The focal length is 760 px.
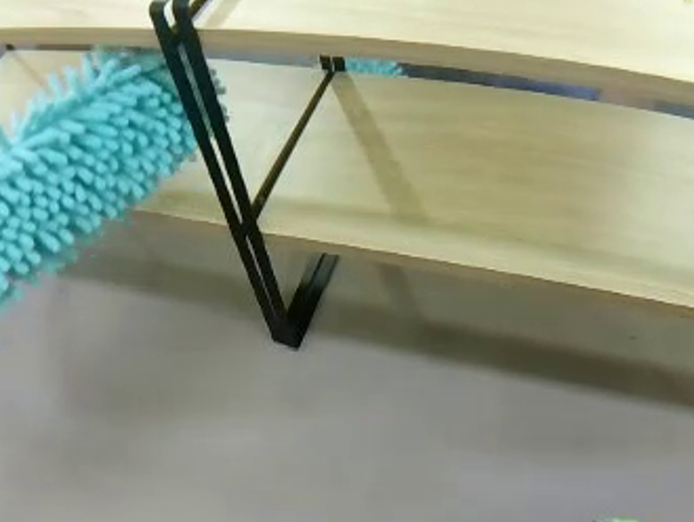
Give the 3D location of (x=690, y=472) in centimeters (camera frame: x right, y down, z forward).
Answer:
(28.1, 16.8, 56.0)

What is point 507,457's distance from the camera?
23.41 inches

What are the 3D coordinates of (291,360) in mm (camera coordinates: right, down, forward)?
(-50, 90, 682)

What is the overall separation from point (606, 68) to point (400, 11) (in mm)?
118

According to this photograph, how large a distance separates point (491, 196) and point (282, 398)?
0.839ft

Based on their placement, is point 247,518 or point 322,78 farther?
point 322,78

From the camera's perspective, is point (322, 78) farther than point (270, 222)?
Yes

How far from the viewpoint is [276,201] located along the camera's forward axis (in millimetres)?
585

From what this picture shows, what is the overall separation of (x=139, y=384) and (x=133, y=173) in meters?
0.26

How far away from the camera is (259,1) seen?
43.5 cm

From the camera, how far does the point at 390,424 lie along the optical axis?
629 mm

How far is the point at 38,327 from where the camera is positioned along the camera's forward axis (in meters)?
0.75

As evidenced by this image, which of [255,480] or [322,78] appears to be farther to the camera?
[322,78]

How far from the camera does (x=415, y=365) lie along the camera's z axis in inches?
26.04

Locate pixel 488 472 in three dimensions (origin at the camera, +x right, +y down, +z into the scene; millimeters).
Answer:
(115, 169, 590)

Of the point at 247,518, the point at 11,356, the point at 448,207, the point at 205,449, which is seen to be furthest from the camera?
the point at 11,356

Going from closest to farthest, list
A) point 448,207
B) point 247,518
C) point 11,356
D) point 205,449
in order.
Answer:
point 448,207, point 247,518, point 205,449, point 11,356

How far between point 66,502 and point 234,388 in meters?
0.18

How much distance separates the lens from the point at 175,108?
0.52 m

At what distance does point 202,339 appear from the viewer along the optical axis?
709 mm

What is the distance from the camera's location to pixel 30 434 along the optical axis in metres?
0.67

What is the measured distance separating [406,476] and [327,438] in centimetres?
7.7

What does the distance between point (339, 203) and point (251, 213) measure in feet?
0.22
